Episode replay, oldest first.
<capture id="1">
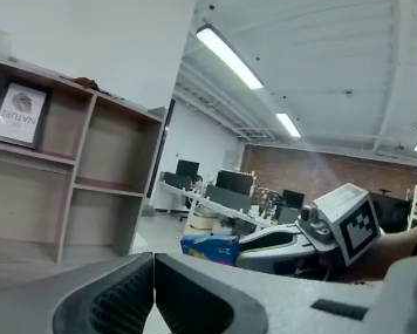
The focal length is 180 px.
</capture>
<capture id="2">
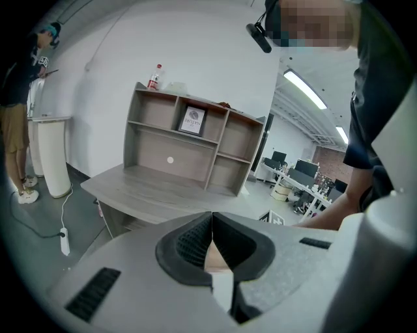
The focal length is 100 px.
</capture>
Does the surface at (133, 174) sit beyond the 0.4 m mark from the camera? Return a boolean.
True
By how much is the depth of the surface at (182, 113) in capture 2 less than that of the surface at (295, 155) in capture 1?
4.09 m.
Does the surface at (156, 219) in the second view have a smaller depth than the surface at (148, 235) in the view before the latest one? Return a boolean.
True
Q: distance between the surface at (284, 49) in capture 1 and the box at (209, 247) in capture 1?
Approx. 2.63 m.
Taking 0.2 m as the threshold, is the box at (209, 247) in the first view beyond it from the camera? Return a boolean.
True
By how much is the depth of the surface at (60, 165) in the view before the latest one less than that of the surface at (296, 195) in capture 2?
2.50 m.
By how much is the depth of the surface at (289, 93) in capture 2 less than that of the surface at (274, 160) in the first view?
3.23 m.
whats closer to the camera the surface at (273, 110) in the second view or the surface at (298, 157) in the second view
The surface at (273, 110) in the second view.
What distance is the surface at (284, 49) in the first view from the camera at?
Approx. 2.08 m.
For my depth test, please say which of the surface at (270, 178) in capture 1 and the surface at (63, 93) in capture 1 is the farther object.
The surface at (270, 178) in capture 1.
